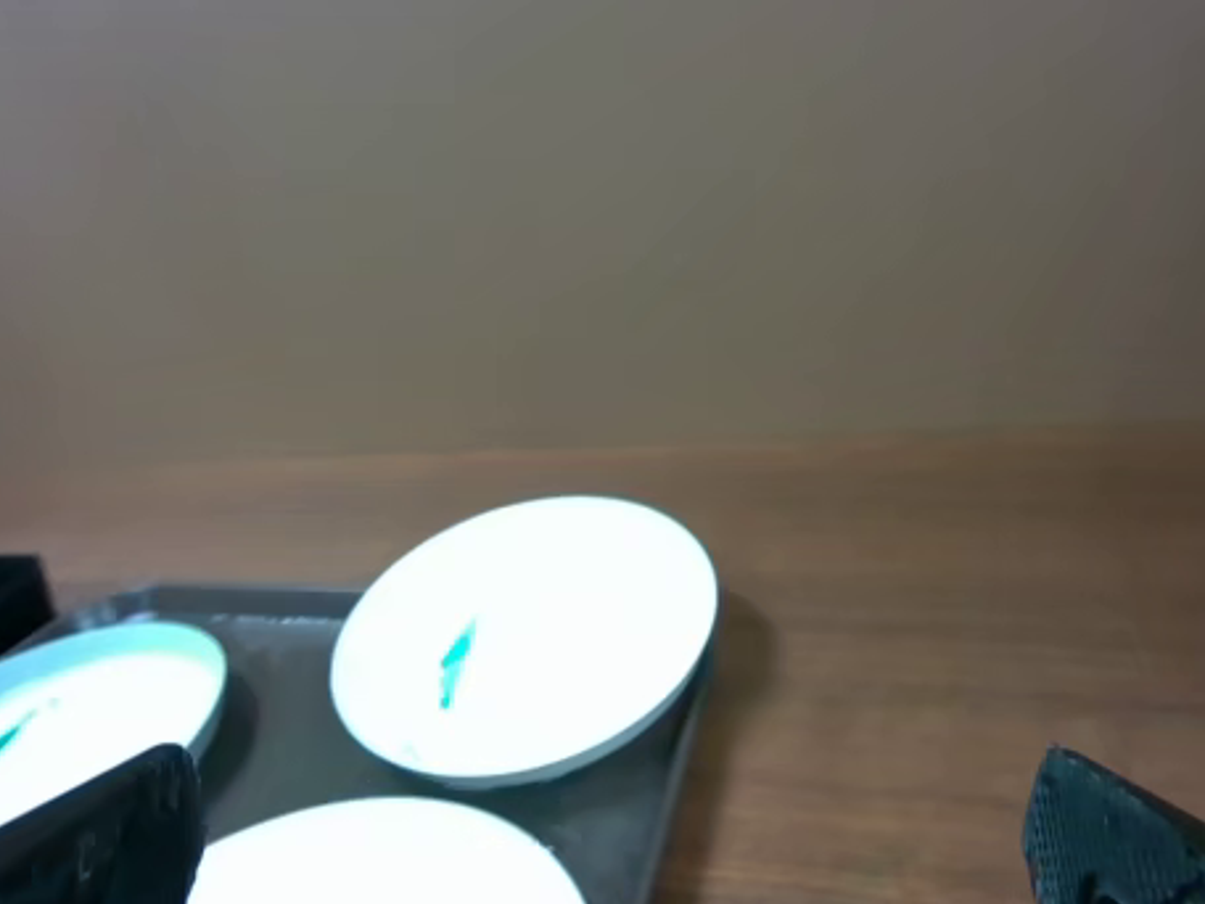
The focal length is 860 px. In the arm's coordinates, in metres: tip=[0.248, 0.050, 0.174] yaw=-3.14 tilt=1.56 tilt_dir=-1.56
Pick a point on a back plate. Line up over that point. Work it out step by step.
Back plate: at (527, 638)
Where the gripper would land: below the image
Offset right in the image ≈ -0.074 m
Offset up in the image ≈ 0.279 m
Image right, in the arm's axes = (cos(yaw), sin(yaw)) = (cos(-3.14), sin(-3.14)) = (-1.000, -0.002)
Image up, in the arm's axes = (-sin(yaw), cos(yaw)) = (0.002, -1.000)
Move = offset right · image right + offset up · image up = -0.074 · (-1.000, -0.002) + 0.279 · (0.002, -1.000) = (0.075, -0.279) m
Target = tip + move = (0.248, 0.050) + (0.075, -0.279) = (0.323, -0.229) m
Distance to move = √(0.075² + (-0.279)²) = 0.289 m
Lined up already (within 0.02 m)? 0.289 ≥ 0.02, so no
